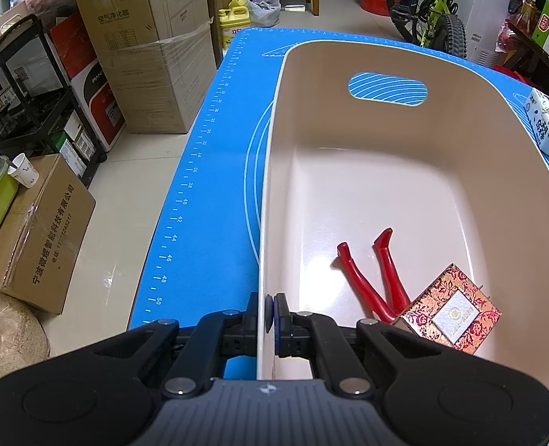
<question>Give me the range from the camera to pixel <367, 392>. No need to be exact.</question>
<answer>5cm.</answer>
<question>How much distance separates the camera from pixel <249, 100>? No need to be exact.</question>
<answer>35cm.</answer>
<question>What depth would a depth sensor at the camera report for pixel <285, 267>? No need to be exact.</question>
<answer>22cm.</answer>
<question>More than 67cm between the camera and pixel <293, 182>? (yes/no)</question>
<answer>No.</answer>
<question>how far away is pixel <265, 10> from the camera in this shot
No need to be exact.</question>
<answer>130cm.</answer>
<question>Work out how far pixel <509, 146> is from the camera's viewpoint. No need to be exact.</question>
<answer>19cm.</answer>
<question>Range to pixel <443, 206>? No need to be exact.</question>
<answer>26cm.</answer>
